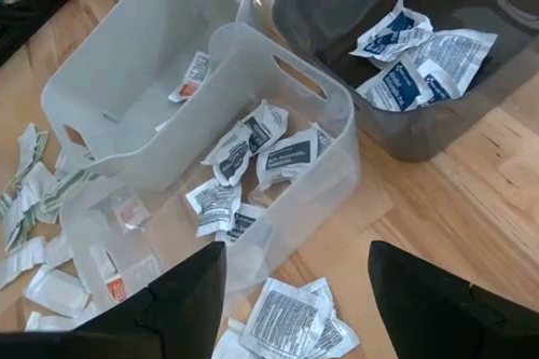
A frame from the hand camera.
How far forward must the end effector still travel before its fingertips draw even with the dark bin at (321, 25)?
222 mm
Please find the distance between the long white packet at (282, 330) and the gripper's fingertips.
143 mm
Could you work out how far sideways the hand needs to shift to line up with the dark bin?
31 mm to the right
Looking through the gripper camera, what's the vertical distance between the gripper's aim line and the dark bin?
86 mm up
